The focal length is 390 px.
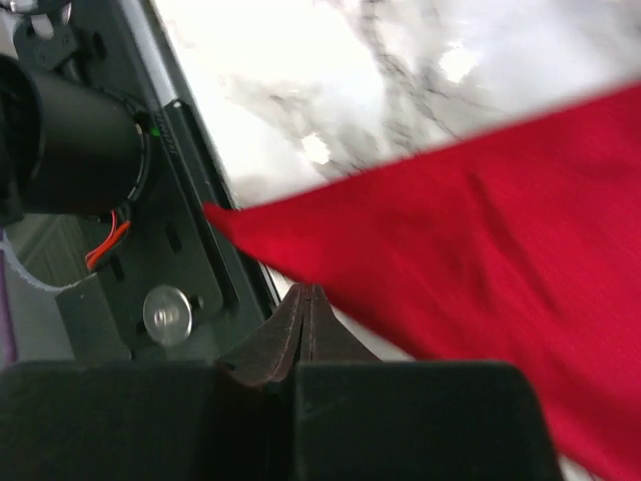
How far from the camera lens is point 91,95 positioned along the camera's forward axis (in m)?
0.174

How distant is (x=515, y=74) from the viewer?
0.149m

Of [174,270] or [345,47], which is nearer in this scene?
[345,47]

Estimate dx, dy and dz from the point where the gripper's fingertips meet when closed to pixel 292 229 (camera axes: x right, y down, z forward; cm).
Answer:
(-0.7, -2.5, 2.7)

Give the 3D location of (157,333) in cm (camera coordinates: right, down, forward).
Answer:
(-8.4, 4.6, 19.8)

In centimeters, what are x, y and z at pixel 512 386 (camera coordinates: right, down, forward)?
(1.6, 1.2, 3.3)

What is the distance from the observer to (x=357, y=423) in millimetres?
31

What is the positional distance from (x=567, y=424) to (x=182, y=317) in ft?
0.559

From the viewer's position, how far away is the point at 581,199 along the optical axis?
143mm

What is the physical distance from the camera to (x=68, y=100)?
0.519 ft

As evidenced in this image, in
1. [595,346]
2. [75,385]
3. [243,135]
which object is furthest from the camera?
[243,135]

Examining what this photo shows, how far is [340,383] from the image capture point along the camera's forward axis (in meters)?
0.033

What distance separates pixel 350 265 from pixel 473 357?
61 mm

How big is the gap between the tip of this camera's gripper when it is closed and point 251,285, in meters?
0.045

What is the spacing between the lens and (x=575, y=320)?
144mm

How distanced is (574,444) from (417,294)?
0.259ft

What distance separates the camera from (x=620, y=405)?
0.140 metres

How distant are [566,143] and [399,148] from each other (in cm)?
6.2

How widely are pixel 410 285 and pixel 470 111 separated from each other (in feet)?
0.240

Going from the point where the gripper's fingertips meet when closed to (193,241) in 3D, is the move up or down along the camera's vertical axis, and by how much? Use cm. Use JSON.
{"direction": "up", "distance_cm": 2.0}

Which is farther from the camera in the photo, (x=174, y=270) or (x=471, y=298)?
(x=174, y=270)

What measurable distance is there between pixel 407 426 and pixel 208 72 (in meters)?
0.198

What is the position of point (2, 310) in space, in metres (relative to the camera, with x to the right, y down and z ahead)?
(-0.194, 0.041, 0.235)

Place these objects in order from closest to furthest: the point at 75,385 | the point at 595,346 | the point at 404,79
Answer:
the point at 75,385, the point at 595,346, the point at 404,79

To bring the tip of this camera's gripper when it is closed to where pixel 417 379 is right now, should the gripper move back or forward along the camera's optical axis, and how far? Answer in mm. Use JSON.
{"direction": "back", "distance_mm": 116}

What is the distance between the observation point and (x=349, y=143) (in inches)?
6.73

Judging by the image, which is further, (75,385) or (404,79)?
(404,79)
